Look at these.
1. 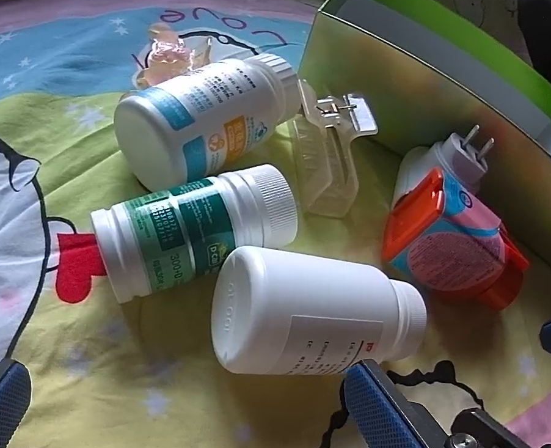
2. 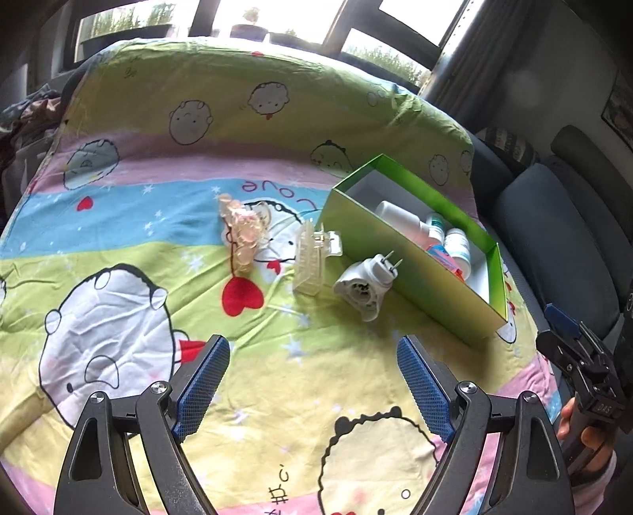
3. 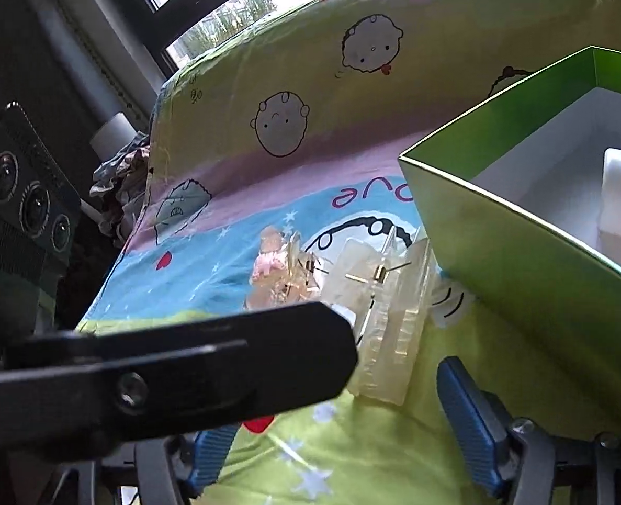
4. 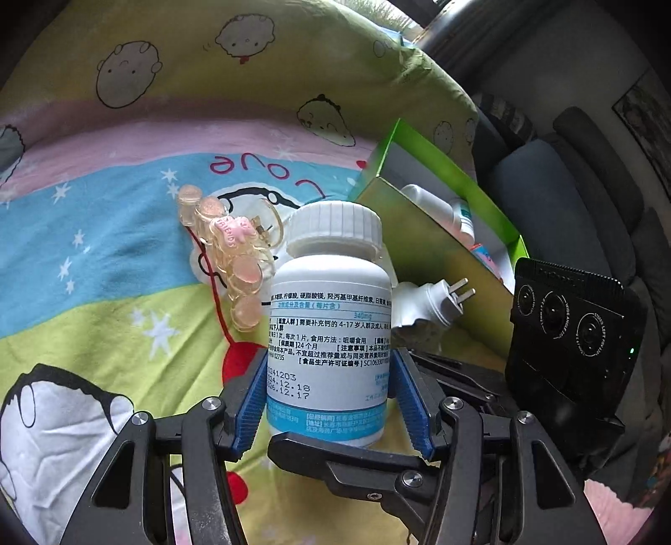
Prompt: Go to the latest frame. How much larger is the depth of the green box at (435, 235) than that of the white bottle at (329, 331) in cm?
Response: The green box at (435, 235) sits 10 cm further back.

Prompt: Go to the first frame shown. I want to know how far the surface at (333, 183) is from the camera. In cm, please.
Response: The camera is 19 cm from the surface at (333, 183).

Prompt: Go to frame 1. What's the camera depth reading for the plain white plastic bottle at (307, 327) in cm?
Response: The camera is 12 cm from the plain white plastic bottle at (307, 327).

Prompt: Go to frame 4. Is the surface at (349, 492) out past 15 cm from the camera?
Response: nope

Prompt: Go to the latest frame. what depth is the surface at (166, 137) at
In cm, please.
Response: I'd say 17 cm.

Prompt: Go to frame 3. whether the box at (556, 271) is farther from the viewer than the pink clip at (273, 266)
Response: nope

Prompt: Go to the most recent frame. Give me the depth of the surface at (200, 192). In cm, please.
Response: The camera is 14 cm from the surface at (200, 192).

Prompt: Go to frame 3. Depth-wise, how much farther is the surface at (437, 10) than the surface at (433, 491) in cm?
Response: My estimate is 16 cm.

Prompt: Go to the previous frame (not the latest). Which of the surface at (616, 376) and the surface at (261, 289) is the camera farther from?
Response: My answer is the surface at (261, 289).

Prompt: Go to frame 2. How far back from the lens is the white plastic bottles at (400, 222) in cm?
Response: Depth: 33 cm.

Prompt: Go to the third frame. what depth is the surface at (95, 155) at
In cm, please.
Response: The camera is 98 cm from the surface at (95, 155).

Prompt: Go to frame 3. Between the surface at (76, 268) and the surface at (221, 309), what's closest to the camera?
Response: It looks like the surface at (221, 309) is nearer.

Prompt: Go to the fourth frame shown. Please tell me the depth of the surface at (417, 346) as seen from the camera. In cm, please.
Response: The depth is 19 cm.

